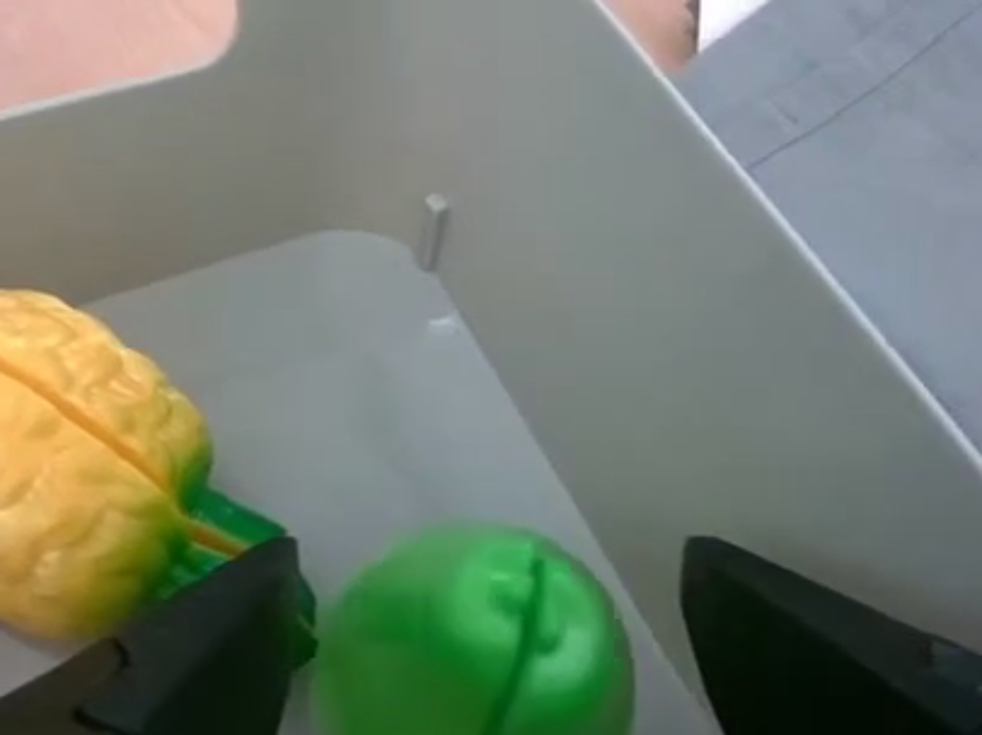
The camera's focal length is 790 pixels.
Prompt: For the toy pineapple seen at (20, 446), the stationary target, which direction must the green round toy be moved horizontally in the image?
Response: left

Prompt: To get the toy pineapple onto the green round toy, is the required image direction down or up?
Response: down

